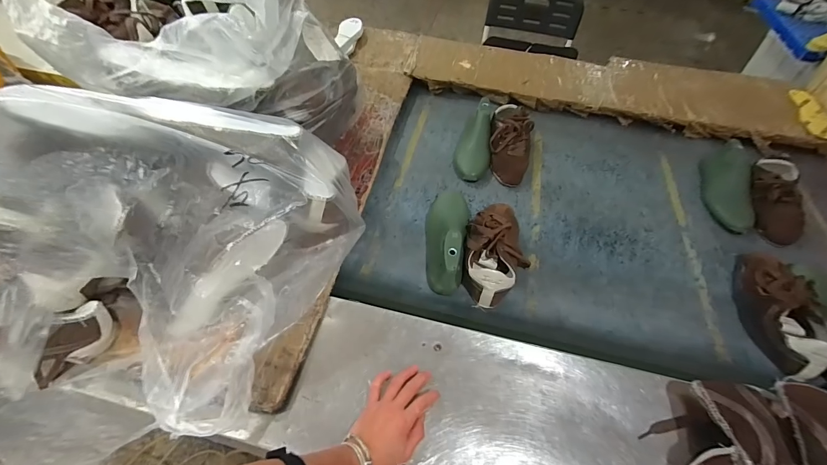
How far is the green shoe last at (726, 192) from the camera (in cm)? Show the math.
Endpoints: (732, 139), (735, 234)
Physical size: about 21.5 cm
Size in pixels = sqrt((735 - 732)^2 + (234 - 139)^2) = 95 px
Focal length: about 350 px
Distance from the camera = focal length * physical size / size in pixels = 350 * 21.5 / 95 = 79.2 cm
